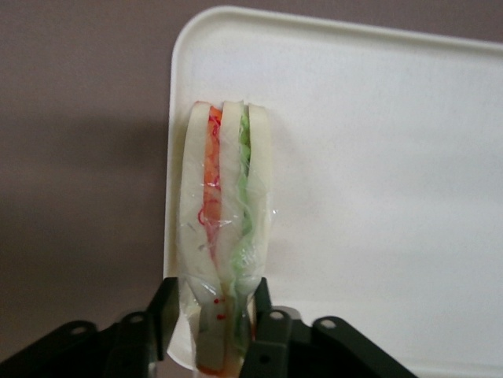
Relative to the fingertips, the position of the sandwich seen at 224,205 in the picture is higher.
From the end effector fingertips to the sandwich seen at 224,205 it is 0.052 m.
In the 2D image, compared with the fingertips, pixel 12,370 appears lower.
